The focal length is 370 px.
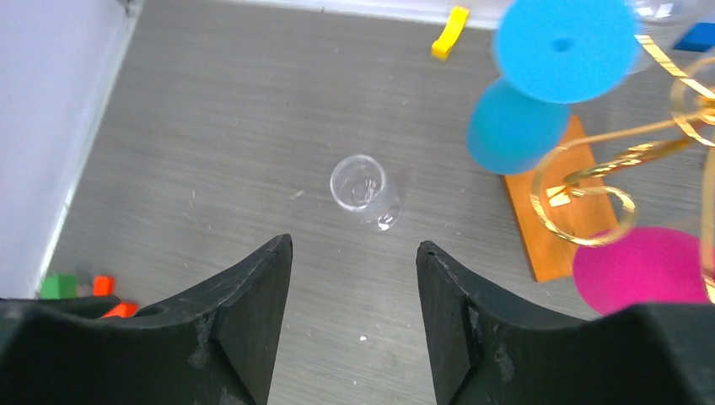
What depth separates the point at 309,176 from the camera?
1.929 ft

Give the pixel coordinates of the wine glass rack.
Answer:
(554,228)

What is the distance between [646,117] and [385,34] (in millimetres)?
409

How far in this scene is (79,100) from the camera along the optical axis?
704mm

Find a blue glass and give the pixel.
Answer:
[517,126]

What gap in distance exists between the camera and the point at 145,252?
24.37 inches

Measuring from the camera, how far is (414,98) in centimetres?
57.9

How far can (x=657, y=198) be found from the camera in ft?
1.604

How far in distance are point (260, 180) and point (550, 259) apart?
1.469 feet

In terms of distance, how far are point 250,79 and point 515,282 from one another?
1.777 feet

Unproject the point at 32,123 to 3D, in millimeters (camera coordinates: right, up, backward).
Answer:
(-590, 144, -650)

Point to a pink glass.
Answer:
(644, 270)

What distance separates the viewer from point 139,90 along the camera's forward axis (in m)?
0.683

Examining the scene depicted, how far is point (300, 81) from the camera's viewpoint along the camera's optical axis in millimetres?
622

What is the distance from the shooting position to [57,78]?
0.677 metres

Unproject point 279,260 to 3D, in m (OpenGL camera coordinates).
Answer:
(-0.028, -0.020, -0.126)

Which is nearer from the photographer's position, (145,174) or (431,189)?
(431,189)

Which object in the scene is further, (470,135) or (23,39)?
(23,39)

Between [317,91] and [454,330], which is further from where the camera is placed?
[317,91]

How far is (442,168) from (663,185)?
29.6 centimetres
